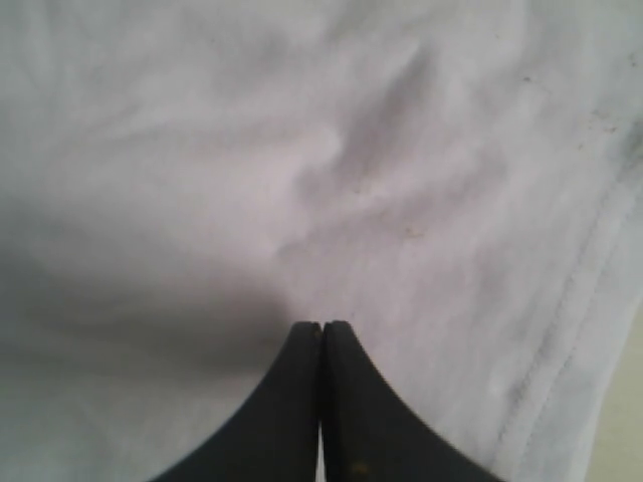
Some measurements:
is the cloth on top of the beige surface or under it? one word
On
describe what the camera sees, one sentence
A blurry close-up of rumpled pale pinkish-white fabric with a seam along its right edge, lying on a light beige surface, with dark gripper tips at the bottom.
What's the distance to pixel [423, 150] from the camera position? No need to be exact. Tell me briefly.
Approximately 15 centimetres.
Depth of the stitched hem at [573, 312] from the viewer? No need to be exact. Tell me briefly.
15 centimetres, roughly.
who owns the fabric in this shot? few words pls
Can't tell from the photo.
